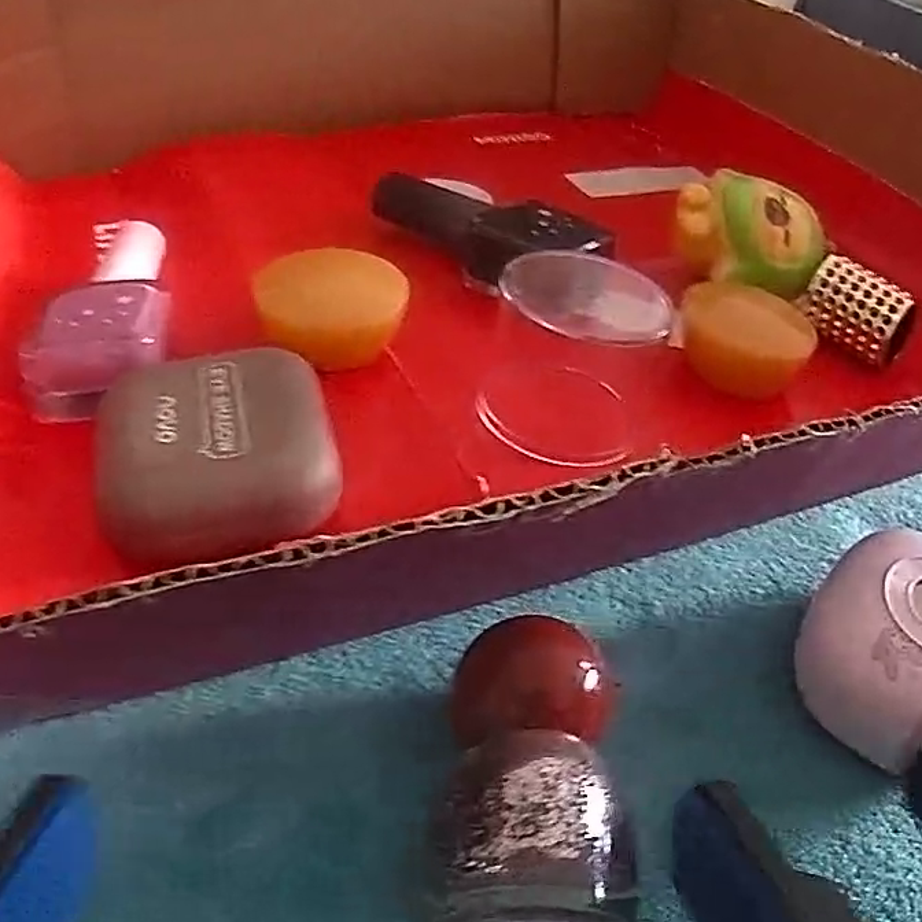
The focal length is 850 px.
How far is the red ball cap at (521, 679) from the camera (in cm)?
13.2
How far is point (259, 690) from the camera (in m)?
0.148
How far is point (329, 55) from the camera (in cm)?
30.1
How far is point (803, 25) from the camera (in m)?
0.258
